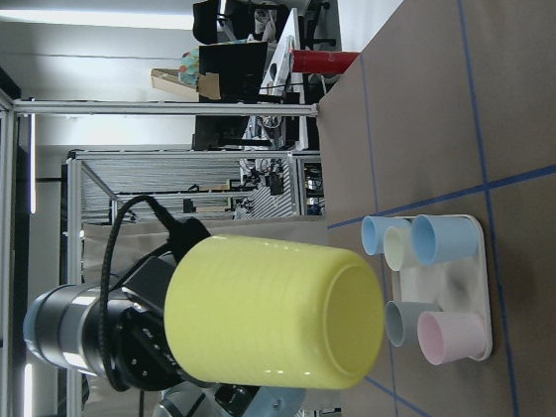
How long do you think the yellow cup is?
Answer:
10.6 centimeters
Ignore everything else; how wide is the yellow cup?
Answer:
6.3 centimeters
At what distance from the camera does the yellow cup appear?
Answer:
19.1 centimeters
